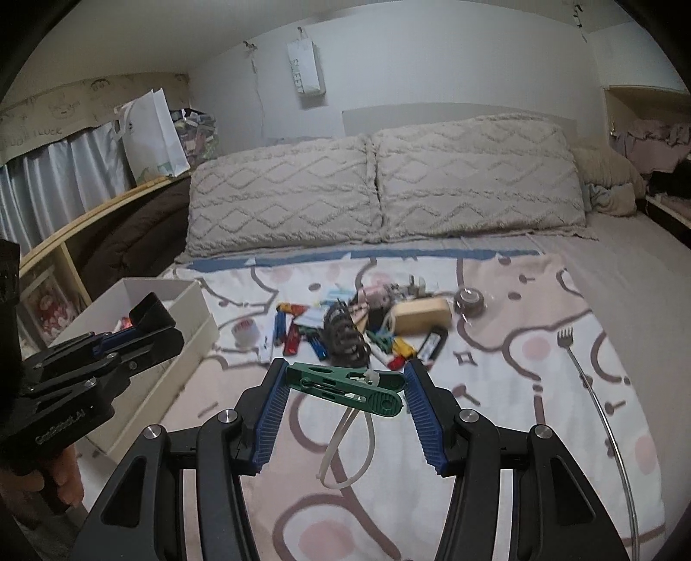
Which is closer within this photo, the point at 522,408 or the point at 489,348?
the point at 522,408

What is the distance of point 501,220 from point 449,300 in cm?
37.0

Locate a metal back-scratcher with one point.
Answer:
[595,397]

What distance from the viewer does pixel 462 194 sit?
2.064 ft

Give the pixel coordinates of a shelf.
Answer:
(62, 238)

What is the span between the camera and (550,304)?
336 millimetres

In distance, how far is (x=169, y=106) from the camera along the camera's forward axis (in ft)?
2.930

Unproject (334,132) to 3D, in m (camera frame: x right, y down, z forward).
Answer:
(-0.057, -0.750, 1.051)

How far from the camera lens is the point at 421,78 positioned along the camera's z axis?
2.702 ft

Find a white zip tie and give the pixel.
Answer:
(346, 449)

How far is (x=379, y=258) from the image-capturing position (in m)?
0.498

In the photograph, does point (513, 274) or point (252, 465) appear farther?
point (513, 274)

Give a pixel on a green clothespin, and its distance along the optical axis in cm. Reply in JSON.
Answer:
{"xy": [346, 384], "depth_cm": 9.6}

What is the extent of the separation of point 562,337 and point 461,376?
0.168 metres

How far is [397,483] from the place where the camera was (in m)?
0.194

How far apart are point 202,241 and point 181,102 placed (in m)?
1.017

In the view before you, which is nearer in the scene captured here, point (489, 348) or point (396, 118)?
point (489, 348)

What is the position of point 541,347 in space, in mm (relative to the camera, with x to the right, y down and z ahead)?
(258, 66, 282)

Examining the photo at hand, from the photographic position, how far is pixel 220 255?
2.497 ft

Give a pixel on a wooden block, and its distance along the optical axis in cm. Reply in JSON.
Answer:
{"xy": [423, 313], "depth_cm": 34.6}

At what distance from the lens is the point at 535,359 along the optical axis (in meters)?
0.271
